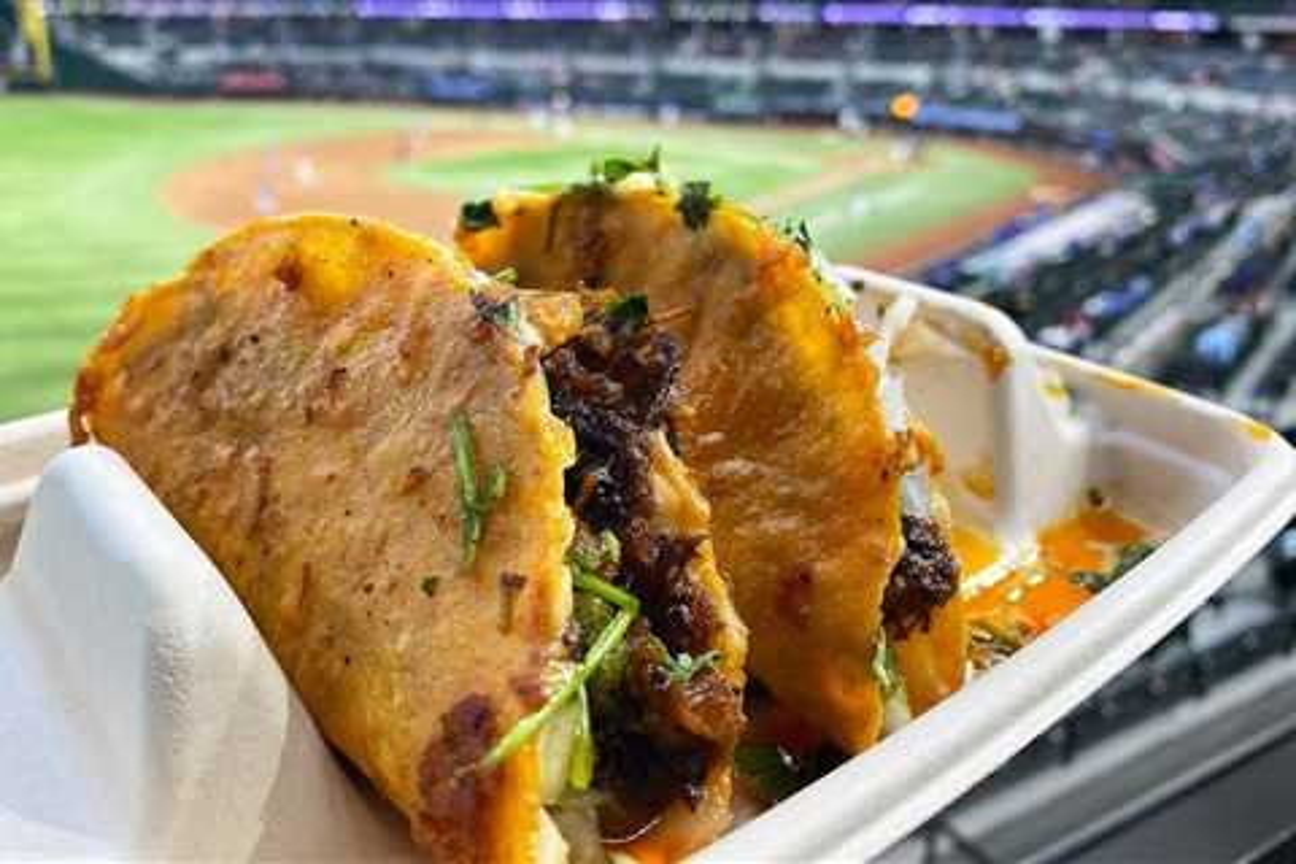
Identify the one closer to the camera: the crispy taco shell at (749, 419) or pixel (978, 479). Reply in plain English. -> Going with the crispy taco shell at (749, 419).
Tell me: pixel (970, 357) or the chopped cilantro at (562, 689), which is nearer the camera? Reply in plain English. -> The chopped cilantro at (562, 689) is closer to the camera.
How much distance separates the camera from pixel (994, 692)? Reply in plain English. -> Looks like 319 mm.
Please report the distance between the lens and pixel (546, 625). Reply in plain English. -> About 289 mm from the camera.
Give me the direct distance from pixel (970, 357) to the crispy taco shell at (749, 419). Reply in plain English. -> Just about 131 mm.
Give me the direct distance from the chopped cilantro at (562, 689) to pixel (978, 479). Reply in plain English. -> I get 211 mm.
